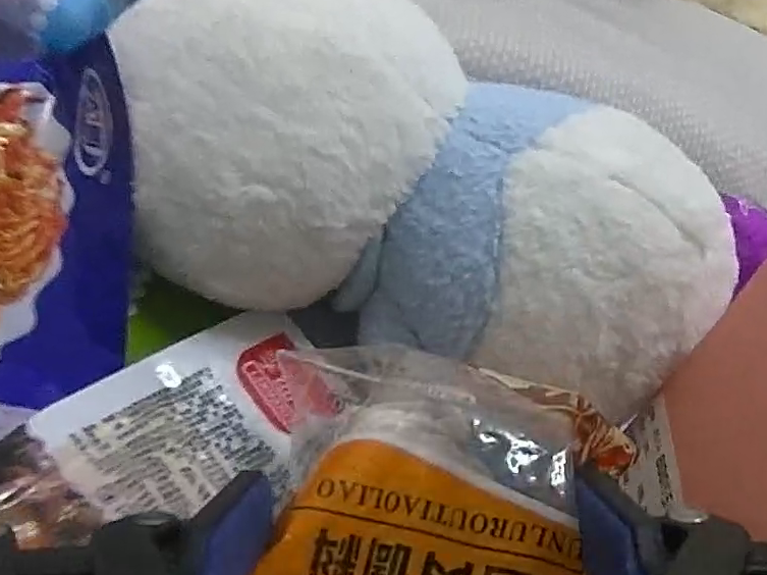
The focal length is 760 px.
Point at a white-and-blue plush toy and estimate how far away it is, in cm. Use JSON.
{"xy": [314, 140], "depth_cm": 20.6}
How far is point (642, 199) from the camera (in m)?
0.210
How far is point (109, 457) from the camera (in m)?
0.184
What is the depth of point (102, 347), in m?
0.204
